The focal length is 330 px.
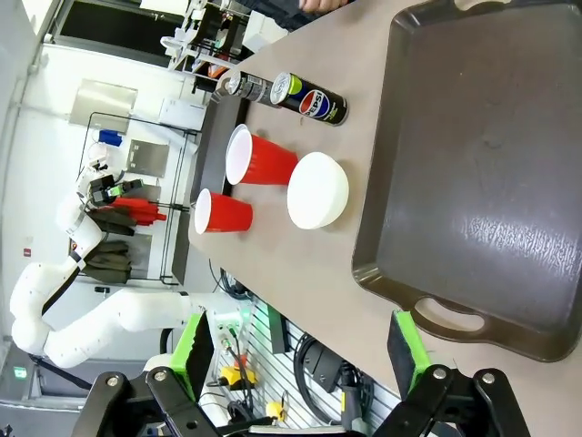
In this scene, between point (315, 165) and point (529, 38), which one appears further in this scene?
point (315, 165)

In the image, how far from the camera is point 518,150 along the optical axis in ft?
0.87

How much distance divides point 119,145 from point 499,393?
4.06 metres

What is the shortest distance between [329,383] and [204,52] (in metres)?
2.74

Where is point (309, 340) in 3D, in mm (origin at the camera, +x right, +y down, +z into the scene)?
(39, 254, 703)

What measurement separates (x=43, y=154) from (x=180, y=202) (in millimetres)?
1845

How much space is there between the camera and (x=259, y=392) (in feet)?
2.89

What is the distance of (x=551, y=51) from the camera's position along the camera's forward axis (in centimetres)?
22.4

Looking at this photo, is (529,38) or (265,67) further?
(265,67)

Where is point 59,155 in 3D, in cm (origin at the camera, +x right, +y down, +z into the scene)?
(-255.4, -78.0, 294.3)

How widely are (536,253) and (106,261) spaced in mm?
4303

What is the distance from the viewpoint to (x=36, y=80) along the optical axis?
2.55 metres

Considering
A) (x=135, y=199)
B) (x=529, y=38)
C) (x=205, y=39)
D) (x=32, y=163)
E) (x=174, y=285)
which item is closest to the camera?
(x=529, y=38)

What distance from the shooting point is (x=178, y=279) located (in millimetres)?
4161

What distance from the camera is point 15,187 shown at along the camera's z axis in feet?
8.95

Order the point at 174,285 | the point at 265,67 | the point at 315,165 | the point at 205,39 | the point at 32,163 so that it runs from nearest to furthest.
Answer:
1. the point at 315,165
2. the point at 265,67
3. the point at 205,39
4. the point at 32,163
5. the point at 174,285

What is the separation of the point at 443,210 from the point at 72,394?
4.83 meters

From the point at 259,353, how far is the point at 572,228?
0.85 metres

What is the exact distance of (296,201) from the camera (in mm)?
495

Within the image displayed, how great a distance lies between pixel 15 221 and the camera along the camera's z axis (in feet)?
9.20

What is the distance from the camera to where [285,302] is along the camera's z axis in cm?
57.5

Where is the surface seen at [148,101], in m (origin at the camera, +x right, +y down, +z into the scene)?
(-1.628, -1.416, 3.332)

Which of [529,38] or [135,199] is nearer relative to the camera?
[529,38]
